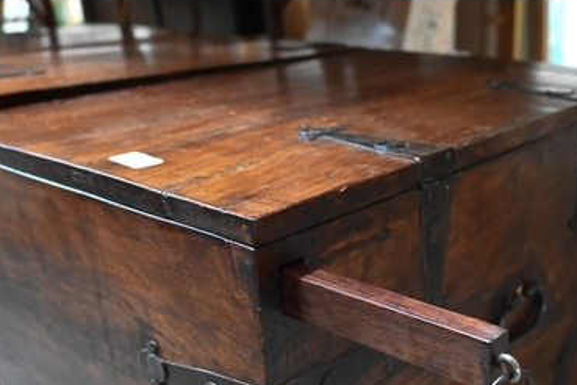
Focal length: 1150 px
[INFO] closer to viewer the white paper label vs the iron ring pull at (512,379): The iron ring pull
